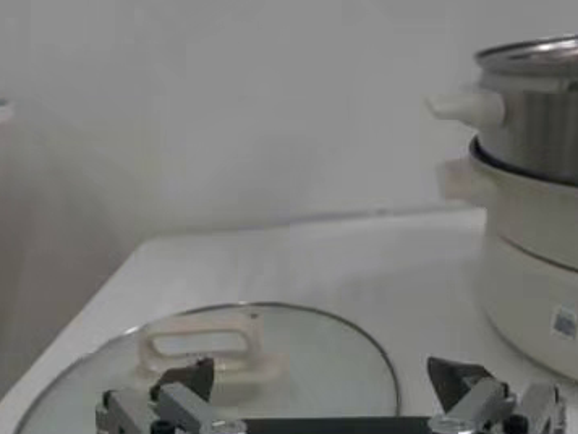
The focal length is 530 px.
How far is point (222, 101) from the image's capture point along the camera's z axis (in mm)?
712

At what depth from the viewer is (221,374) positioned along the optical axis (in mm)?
376

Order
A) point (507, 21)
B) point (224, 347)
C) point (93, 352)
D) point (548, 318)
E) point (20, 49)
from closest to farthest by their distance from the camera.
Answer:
1. point (548, 318)
2. point (224, 347)
3. point (93, 352)
4. point (507, 21)
5. point (20, 49)

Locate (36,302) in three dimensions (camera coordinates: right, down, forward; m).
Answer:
(-0.400, 0.135, 0.838)

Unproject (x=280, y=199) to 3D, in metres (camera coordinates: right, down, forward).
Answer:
(-0.011, -0.023, 0.750)

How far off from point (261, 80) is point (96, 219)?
0.32m

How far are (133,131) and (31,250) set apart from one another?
0.26 metres

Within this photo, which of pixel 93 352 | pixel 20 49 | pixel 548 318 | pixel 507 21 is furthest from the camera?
pixel 20 49

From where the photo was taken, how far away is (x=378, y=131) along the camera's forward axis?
2.317ft

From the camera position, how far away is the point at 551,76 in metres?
0.31

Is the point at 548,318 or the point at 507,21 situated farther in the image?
the point at 507,21

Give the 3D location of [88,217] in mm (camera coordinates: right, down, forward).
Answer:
(-295, 2, 783)

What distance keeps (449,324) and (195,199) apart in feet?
1.39

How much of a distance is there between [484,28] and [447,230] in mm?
249

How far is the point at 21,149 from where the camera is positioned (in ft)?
2.49

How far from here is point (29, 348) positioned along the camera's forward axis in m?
0.87

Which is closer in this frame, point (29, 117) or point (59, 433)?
point (59, 433)

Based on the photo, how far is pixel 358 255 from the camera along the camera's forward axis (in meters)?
0.63

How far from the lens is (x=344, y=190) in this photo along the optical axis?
2.418 ft

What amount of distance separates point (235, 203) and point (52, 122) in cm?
27.5

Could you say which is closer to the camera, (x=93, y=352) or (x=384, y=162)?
(x=93, y=352)

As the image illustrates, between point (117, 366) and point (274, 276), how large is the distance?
0.21m

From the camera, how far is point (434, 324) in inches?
18.27
